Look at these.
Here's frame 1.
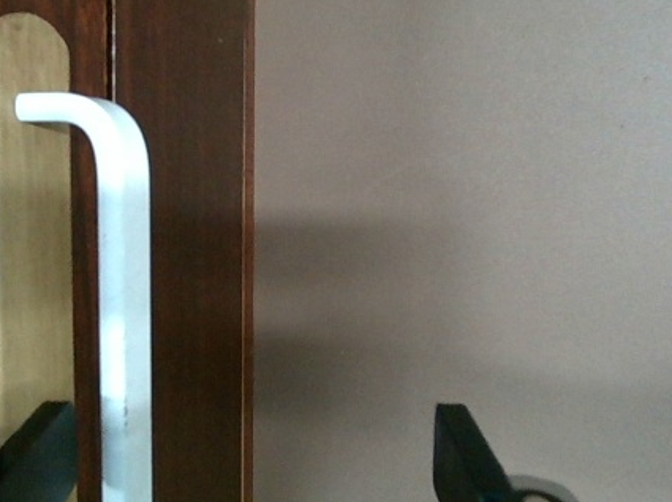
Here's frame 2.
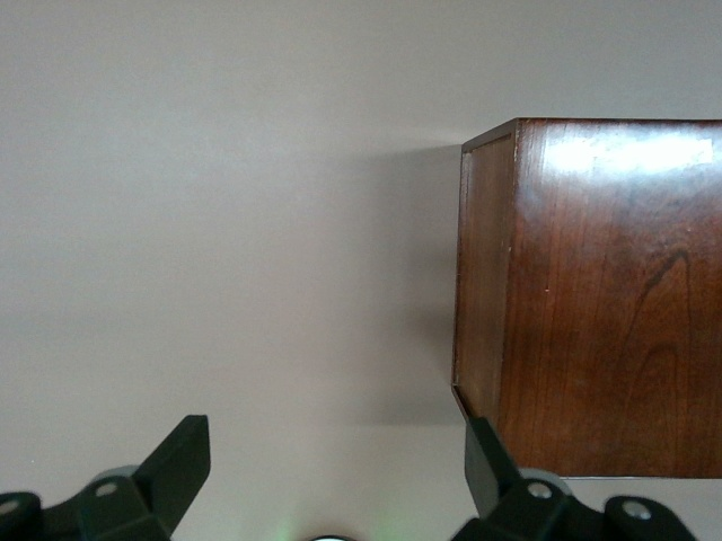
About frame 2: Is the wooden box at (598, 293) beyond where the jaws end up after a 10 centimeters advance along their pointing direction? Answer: Yes.
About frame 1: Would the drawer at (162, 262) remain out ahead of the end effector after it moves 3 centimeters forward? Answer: Yes.
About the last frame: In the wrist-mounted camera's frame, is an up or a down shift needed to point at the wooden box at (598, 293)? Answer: Up.
